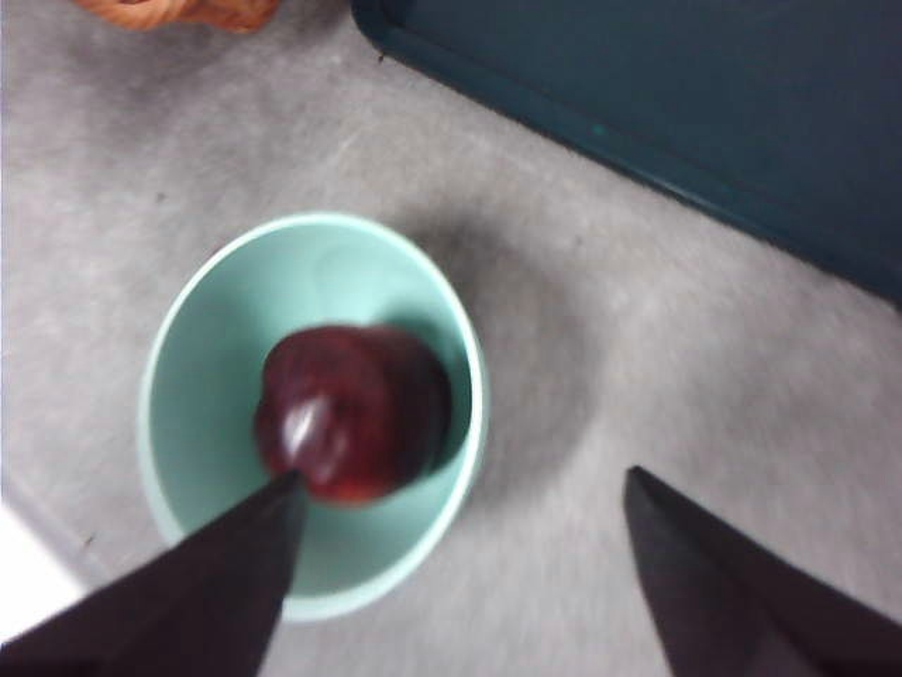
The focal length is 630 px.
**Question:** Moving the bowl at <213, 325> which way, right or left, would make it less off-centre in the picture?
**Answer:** right

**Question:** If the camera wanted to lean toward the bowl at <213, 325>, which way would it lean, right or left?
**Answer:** left

